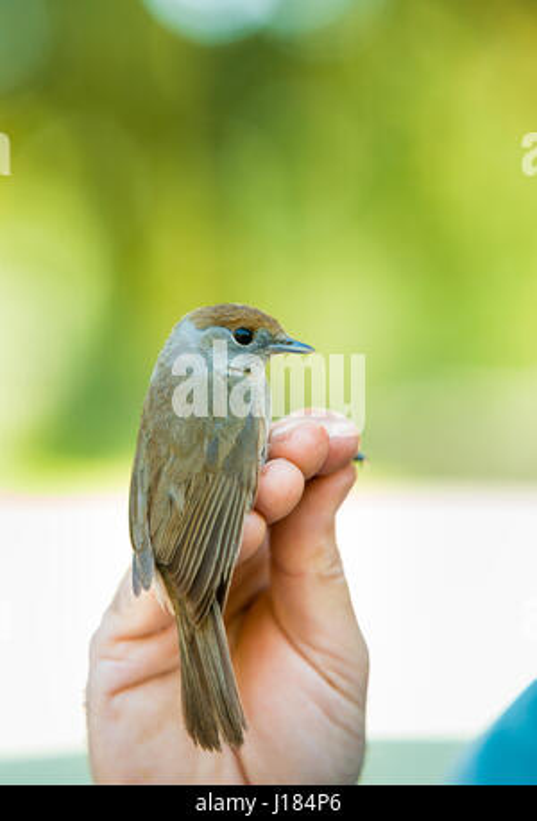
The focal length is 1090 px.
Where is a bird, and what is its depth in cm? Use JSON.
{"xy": [201, 492], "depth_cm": 31.6}
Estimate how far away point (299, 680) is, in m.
0.363
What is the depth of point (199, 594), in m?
0.305
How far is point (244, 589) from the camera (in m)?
0.379
